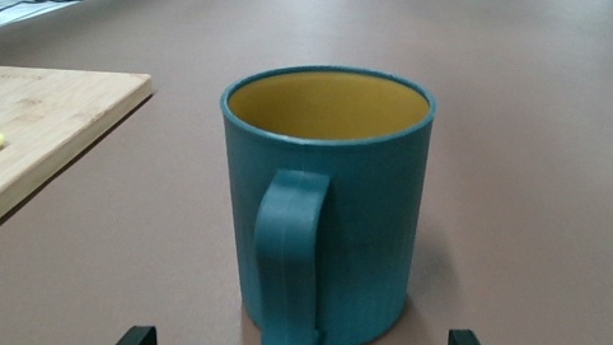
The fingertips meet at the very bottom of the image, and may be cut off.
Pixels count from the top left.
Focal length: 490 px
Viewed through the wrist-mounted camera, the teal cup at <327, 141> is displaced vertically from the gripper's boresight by 2.6 inches up.
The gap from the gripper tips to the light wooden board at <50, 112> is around 11.6 inches.
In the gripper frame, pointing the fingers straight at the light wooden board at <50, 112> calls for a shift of 7.9 inches left and 2.9 inches up.
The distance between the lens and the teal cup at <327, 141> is 5.8 inches.
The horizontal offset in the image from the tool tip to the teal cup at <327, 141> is 0.3 inches right.
